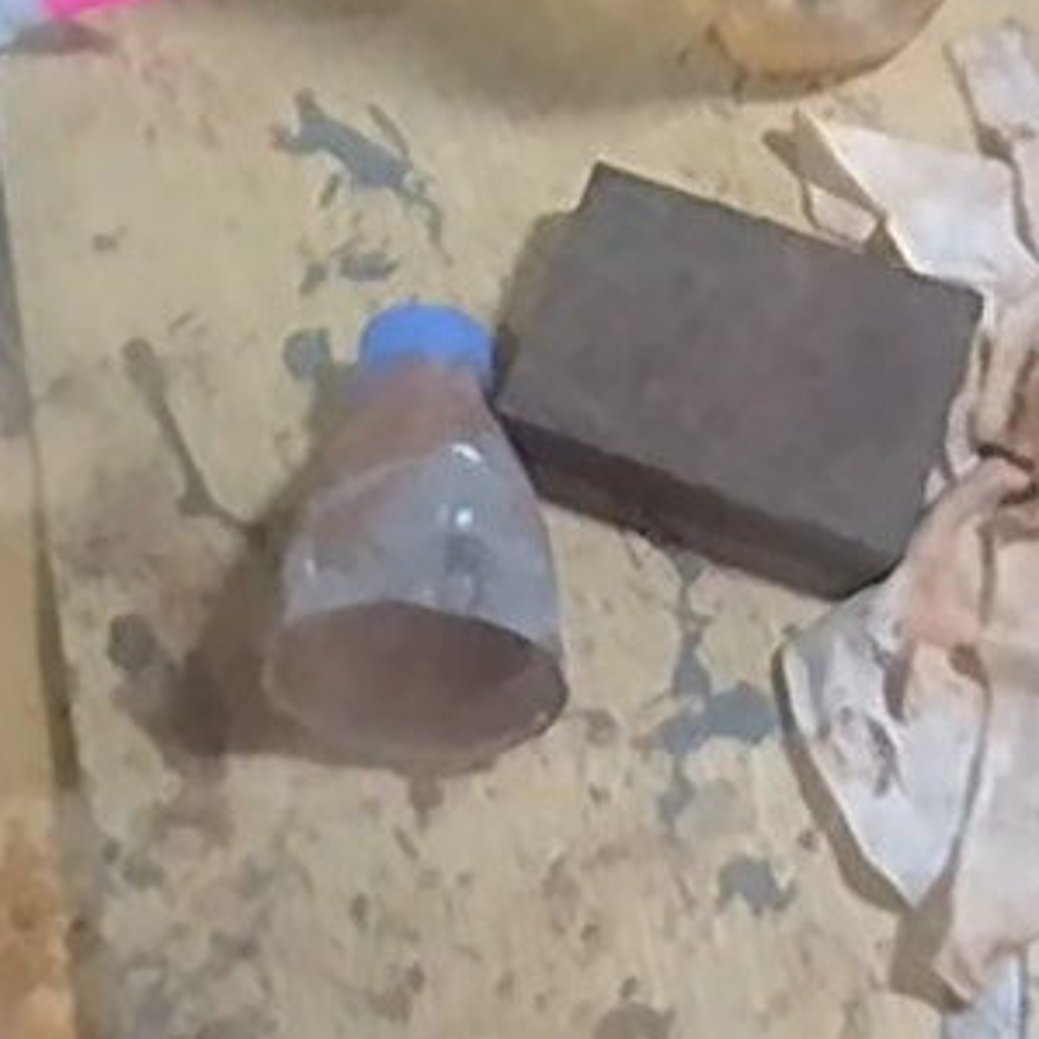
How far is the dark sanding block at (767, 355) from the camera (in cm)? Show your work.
Edge pixels: (502, 324), (930, 477)
Actual size ≈ 10.7 cm
Size in pixels = sqrt((930 - 502)^2 + (477 - 324)^2) = 455 px
Focal length ≈ 2040 px
Depth = focal length * actual size / size in pixels = 2040 * 10.7 / 455 = 48.0 cm
